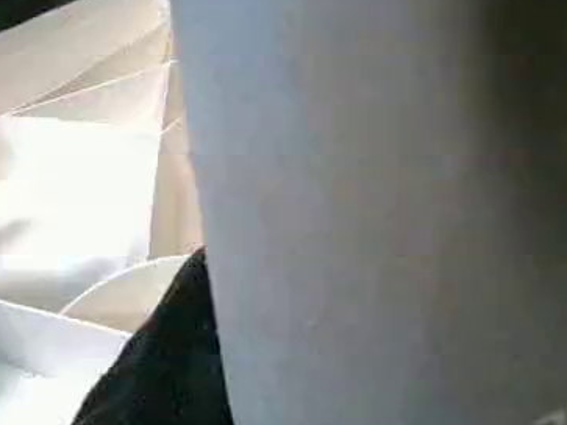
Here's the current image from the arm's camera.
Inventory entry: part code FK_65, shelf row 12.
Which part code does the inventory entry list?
The part code listed is FK_65.
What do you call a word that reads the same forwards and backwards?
A palindrome
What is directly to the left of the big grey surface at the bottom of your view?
A black shape
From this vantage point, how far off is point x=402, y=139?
I'd say 4.2 centimetres.
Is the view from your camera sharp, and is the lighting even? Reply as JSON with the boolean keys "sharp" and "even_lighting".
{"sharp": false, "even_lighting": false}
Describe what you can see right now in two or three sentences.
A blurry, pale grey surface fills most of the view and darkens toward the right. To its left are brightly lit white and cream panels or box-like shapes with thin edges. A black shape sits near the bottom, beside the grey surface.
